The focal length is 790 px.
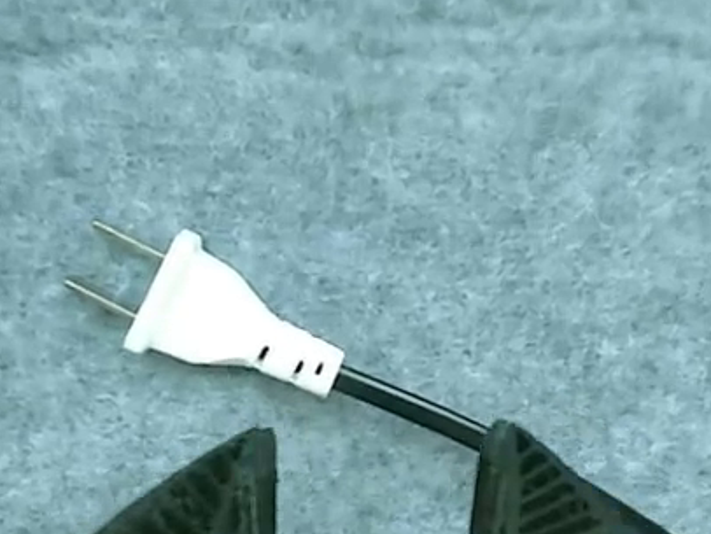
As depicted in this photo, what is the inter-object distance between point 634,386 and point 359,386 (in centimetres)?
6.0

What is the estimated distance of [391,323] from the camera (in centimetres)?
16.1

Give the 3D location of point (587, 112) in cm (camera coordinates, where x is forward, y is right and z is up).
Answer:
(15.7, 4.5, 3.0)

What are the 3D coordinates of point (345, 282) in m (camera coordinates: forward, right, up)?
(0.158, -0.002, -0.003)

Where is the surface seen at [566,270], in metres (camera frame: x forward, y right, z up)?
(0.163, 0.043, -0.001)

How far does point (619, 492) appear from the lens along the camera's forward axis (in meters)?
0.174

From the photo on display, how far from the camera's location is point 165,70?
14.7 cm

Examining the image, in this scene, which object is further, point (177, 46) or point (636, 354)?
point (636, 354)

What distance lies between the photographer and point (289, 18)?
148mm

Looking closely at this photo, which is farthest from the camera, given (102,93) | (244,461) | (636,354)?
(636,354)

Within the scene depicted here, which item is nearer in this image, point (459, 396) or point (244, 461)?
point (244, 461)

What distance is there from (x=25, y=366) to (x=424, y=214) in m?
0.085

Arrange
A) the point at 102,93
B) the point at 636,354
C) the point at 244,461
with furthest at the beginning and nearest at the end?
the point at 636,354 → the point at 102,93 → the point at 244,461

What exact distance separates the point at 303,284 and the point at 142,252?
0.105ft

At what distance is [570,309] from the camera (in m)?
0.165

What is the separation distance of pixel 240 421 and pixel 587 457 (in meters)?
0.075

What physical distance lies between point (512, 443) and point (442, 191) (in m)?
0.056

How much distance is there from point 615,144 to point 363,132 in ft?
0.165

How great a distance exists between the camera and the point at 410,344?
0.532 ft

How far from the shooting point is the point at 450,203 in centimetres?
15.8

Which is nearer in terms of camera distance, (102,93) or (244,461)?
(244,461)

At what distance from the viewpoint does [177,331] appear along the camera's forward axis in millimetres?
144

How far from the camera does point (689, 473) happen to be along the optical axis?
17.5 cm
